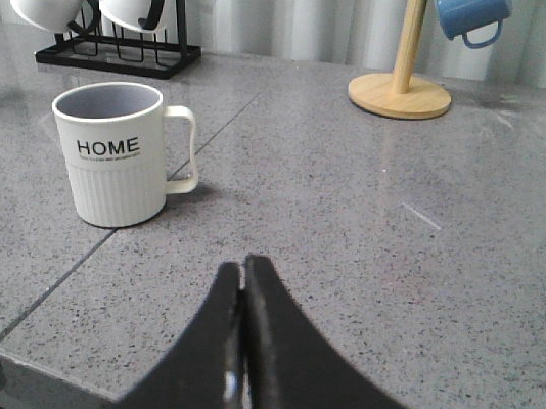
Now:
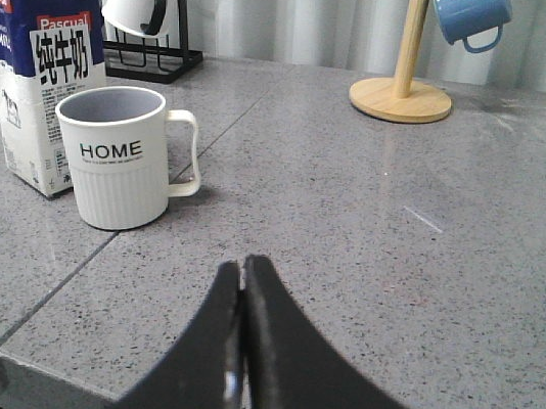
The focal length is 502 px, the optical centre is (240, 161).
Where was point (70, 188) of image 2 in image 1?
[67, 185]
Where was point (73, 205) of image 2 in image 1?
[70, 202]
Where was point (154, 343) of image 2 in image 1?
[152, 341]
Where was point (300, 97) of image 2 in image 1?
[298, 93]
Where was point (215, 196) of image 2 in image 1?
[213, 193]
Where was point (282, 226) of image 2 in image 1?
[280, 223]
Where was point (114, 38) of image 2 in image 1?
[111, 33]
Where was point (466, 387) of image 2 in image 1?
[464, 385]
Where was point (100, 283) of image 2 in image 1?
[98, 281]
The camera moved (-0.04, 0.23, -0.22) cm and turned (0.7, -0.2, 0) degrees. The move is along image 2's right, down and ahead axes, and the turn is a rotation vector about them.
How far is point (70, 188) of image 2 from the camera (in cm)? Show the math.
In image 1: (67, 185)
Lens distortion: small
With the camera's turn undone = (67, 185) rotated by (-0.7, 0.2, 0) degrees = (69, 191)
Disparity in y = 191 - 188 = 3 px, too small to triangulate
Depth by eye ≈ 46.4 cm
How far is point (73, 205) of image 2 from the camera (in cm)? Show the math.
In image 1: (70, 202)
Lens distortion: small
With the camera's turn undone = (70, 202) rotated by (-0.7, 0.2, 0) degrees = (72, 208)
Disparity in y = 208 - 205 = 3 px, too small to triangulate
Depth by eye ≈ 44.1 cm
